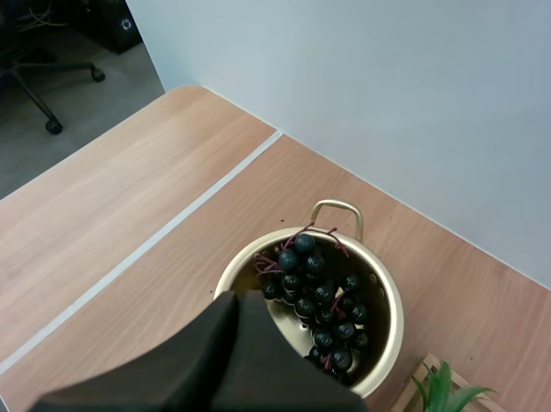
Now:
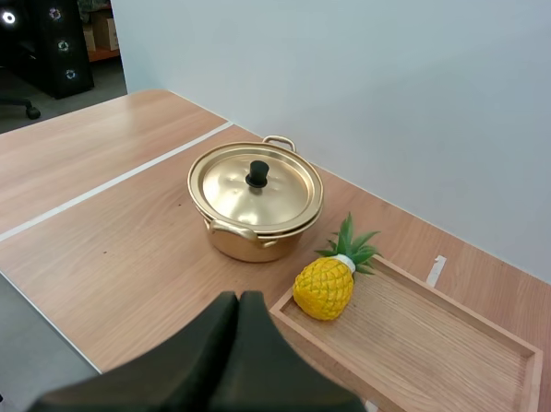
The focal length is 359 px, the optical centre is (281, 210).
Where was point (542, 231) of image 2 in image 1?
out of view
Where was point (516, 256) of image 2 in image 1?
out of view
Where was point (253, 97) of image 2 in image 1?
[304, 106]
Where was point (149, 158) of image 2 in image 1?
[178, 209]
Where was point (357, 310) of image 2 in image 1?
out of view
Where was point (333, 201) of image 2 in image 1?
[421, 268]
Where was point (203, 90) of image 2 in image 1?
[241, 90]
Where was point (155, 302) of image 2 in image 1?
out of view
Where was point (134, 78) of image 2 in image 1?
[164, 68]
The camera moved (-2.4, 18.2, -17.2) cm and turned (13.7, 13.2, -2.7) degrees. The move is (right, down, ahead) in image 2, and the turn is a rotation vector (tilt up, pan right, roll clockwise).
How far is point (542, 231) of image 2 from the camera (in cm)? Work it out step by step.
In image 1: out of view, so can't triangulate
Depth ≈ 47.3 cm
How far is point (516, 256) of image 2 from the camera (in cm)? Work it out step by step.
In image 1: out of view, so can't triangulate
Depth ≈ 51.1 cm
